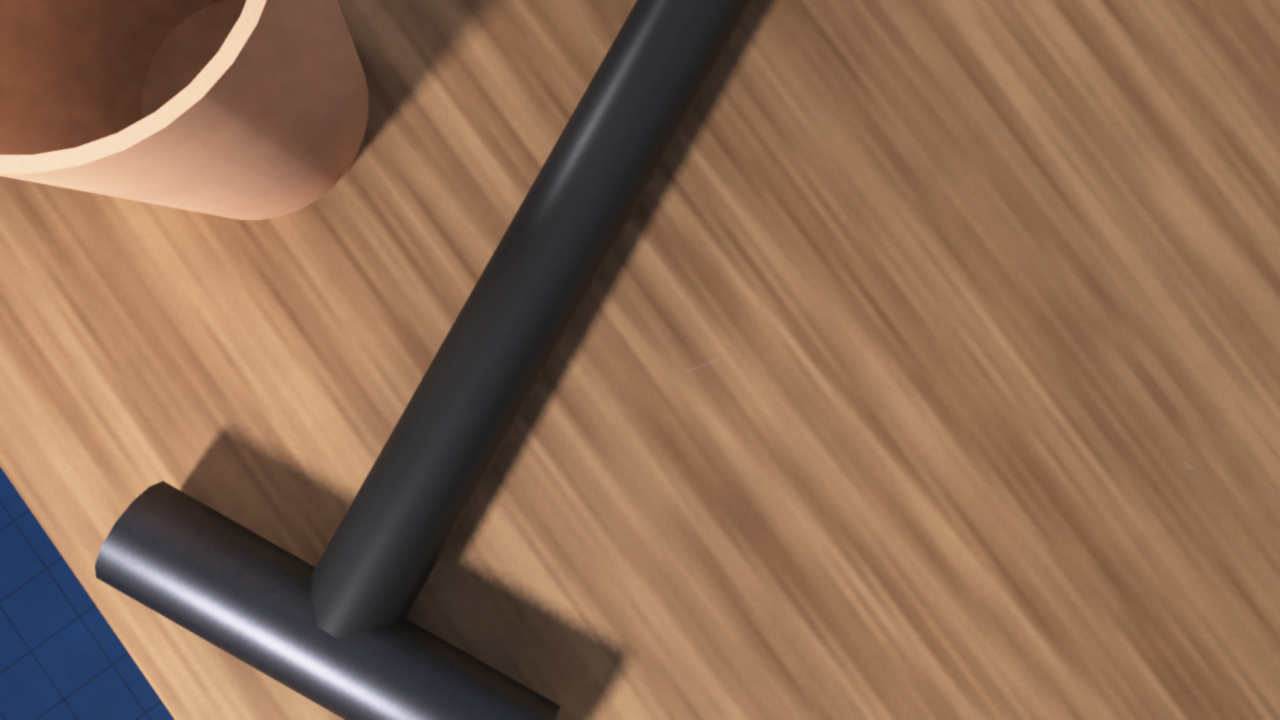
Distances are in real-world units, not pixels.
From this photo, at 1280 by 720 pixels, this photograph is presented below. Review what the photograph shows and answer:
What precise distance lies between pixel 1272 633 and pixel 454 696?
0.202 meters

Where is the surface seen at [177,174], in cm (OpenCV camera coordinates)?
(-8.5, -3.4, 20.5)

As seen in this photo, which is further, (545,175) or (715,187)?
(715,187)

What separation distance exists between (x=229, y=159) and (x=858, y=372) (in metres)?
0.157

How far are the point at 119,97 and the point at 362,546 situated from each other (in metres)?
0.126

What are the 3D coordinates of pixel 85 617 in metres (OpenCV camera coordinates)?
(-0.557, 0.258, 1.116)

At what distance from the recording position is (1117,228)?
285mm

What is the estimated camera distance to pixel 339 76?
0.795ft

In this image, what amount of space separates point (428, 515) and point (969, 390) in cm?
13.8

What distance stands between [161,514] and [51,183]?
0.093 metres

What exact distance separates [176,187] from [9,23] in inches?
2.39

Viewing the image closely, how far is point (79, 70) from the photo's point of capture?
0.257 metres

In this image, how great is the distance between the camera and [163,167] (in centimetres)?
19.6

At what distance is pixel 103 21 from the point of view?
26.2cm

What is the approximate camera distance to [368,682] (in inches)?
9.92

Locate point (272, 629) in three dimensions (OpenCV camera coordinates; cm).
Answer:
(-8.4, 6.1, 25.3)

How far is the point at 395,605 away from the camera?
0.849ft

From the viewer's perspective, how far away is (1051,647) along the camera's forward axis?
27.8 cm

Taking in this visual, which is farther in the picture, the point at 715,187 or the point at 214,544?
the point at 715,187

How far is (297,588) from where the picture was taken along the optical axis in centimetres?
25.7
